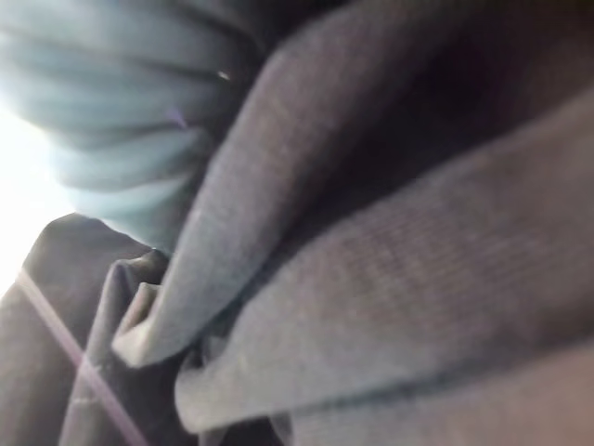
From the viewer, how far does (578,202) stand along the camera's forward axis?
4.4 centimetres

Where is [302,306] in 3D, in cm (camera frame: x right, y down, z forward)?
(0.5, 1.6, 6.7)

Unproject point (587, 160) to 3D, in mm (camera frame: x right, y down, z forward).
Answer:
(44, -11, 41)

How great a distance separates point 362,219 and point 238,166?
0.099 feet

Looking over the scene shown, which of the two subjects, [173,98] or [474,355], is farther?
[173,98]

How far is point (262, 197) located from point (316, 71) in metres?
0.029

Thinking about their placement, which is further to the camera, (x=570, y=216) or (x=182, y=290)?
(x=182, y=290)

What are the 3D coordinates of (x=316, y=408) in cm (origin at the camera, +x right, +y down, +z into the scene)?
(0.8, 3.9, 6.7)

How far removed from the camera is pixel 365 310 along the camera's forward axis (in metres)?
0.060

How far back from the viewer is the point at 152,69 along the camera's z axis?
70 mm

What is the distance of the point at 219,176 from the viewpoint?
0.225 feet

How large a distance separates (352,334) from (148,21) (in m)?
0.079

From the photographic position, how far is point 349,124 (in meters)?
0.065

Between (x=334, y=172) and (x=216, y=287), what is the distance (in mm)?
43

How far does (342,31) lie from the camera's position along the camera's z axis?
58 millimetres

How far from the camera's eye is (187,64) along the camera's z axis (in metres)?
0.071

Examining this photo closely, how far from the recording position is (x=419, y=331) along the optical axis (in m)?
0.055

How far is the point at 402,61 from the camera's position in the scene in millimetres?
62

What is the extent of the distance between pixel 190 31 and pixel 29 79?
4.1 cm

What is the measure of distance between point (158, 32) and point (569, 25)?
0.263 feet

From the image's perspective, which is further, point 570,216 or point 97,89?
point 97,89
